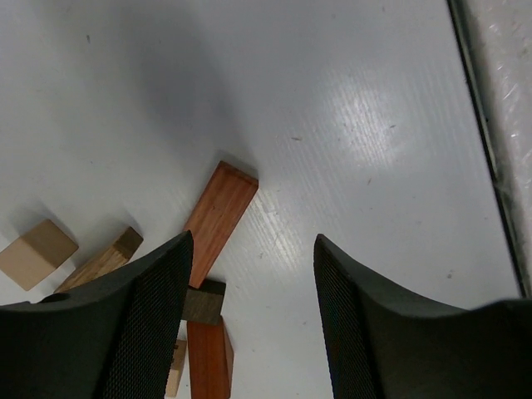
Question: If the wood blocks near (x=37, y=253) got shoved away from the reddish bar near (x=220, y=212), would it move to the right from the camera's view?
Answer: No.

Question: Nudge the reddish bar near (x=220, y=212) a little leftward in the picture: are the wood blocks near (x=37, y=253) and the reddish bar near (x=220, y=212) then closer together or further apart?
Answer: Closer together.

